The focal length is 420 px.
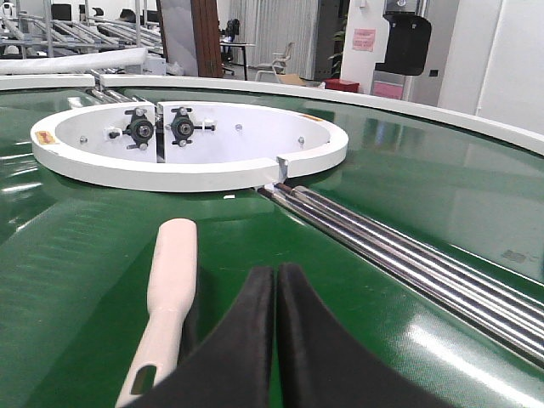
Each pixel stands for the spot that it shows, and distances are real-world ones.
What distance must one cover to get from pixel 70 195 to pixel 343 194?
42.4 centimetres

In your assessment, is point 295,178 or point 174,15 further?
point 174,15

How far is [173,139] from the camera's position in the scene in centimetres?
112.6

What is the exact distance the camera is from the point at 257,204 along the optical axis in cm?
63.1

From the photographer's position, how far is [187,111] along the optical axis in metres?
1.12

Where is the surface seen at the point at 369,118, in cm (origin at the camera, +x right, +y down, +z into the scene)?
(30.4, -23.0, 134.8)

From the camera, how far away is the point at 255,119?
1145 millimetres

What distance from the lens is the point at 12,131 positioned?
88.4cm

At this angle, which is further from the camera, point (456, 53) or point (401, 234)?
point (456, 53)

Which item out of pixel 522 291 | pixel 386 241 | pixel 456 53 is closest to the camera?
pixel 522 291

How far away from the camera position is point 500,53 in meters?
3.12

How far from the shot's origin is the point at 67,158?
0.64 m

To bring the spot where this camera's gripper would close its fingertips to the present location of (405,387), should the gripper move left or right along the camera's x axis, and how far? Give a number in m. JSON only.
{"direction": "right", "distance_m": 0.019}

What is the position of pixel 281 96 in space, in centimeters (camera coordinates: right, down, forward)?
(2.9, -37.0, 165.2)

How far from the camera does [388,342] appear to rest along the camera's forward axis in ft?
1.21

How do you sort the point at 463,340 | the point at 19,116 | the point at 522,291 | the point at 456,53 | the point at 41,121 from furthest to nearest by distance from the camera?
the point at 456,53
the point at 19,116
the point at 41,121
the point at 522,291
the point at 463,340

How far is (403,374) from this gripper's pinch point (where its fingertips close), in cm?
26.7

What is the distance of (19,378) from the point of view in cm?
30.4

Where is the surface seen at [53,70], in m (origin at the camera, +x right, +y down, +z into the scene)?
(-0.904, -0.489, 1.727)

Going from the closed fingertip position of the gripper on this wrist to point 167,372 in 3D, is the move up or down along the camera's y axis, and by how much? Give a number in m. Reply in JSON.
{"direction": "down", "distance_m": 0.066}

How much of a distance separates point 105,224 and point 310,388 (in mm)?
517

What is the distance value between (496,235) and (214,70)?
170.5cm

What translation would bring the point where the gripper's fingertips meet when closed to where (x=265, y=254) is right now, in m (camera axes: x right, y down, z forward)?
(-0.010, 0.046, 0.375)

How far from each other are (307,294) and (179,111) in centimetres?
106.8

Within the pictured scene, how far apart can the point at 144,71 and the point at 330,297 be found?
5.806 feet

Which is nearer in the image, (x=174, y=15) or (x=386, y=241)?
(x=386, y=241)

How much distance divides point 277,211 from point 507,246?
314 mm
